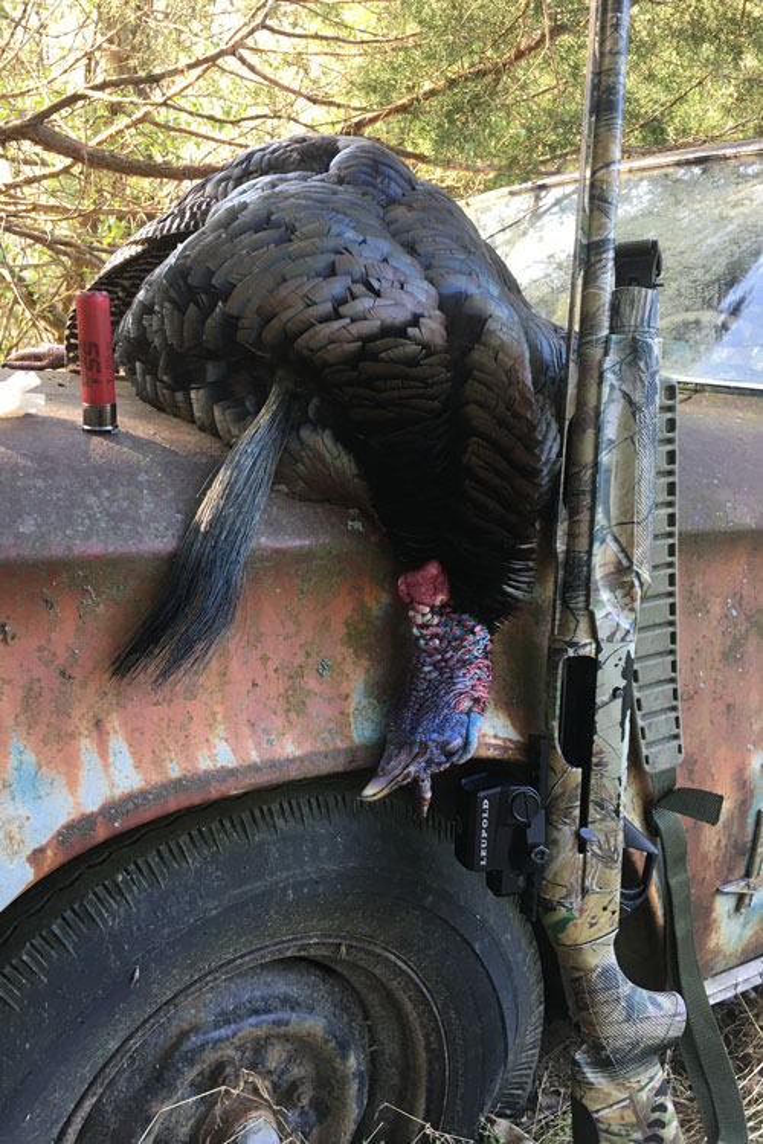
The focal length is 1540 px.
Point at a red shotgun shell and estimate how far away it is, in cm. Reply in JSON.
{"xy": [96, 360], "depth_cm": 78.6}
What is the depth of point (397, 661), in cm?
82.3
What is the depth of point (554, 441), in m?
0.825
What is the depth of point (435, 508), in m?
0.794
